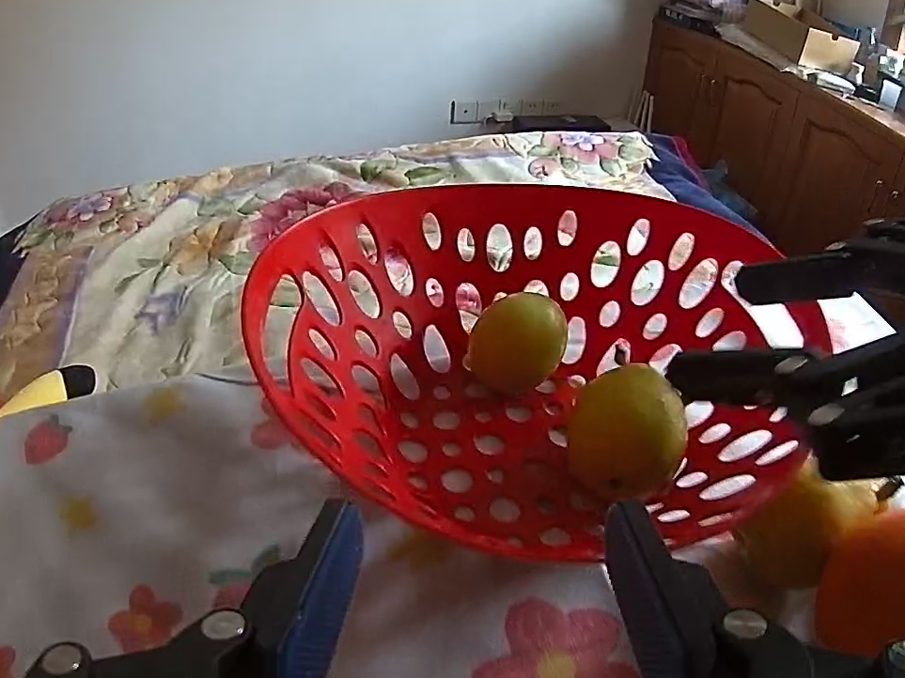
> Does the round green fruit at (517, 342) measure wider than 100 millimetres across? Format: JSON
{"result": false}
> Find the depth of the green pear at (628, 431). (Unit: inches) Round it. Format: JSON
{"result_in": 9}
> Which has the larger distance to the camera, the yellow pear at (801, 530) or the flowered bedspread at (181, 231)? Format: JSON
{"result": "flowered bedspread"}
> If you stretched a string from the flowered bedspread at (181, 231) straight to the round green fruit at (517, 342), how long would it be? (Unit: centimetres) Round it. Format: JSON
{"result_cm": 87}
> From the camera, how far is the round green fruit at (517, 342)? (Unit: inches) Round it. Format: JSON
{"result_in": 11}
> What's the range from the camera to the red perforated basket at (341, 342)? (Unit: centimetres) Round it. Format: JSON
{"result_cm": 27}
